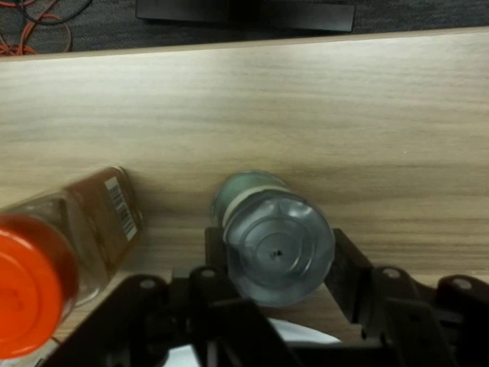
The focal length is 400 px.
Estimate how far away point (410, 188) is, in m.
0.208
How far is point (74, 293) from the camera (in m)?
0.129
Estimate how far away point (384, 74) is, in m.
0.197
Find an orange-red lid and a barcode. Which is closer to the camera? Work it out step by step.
Orange-red lid: pixel (0, 265), depth ~ 11.7 cm
Barcode: pixel (112, 183), depth ~ 19.0 cm
Compare the depths: 11.7 < 19.0
Closer: orange-red lid
